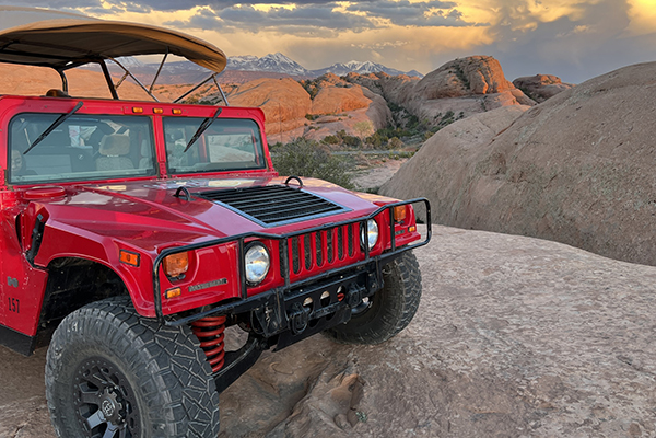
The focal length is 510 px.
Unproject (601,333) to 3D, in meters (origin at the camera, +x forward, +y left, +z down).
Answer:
(3.78, -2.02, 0.84)

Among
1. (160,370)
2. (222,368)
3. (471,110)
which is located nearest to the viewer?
(160,370)

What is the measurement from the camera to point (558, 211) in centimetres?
756

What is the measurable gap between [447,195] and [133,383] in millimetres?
9529

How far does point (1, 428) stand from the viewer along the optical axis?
2943mm

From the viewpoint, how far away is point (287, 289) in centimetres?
262

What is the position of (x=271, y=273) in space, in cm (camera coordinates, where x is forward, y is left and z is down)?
(260, 29, 27)

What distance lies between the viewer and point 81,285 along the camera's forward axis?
312 cm

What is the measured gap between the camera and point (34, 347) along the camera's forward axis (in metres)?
3.09

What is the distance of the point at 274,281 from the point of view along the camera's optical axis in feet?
8.57

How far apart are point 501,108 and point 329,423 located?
12.7 metres

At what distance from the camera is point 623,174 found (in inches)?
273

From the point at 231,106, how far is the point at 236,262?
2.11m

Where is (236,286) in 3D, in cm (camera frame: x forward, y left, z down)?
(246, 44, 32)

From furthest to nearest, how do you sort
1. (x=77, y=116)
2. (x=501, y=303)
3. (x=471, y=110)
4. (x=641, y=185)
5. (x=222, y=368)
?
1. (x=471, y=110)
2. (x=641, y=185)
3. (x=501, y=303)
4. (x=77, y=116)
5. (x=222, y=368)

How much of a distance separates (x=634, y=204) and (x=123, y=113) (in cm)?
624

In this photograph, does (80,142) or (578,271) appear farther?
(578,271)

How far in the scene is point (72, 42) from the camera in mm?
4113

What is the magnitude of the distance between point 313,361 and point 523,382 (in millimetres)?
1474

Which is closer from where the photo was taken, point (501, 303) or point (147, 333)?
point (147, 333)

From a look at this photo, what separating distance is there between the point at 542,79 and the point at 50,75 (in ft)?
130

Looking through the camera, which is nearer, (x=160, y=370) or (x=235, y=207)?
(x=160, y=370)

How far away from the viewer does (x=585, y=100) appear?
8578 mm
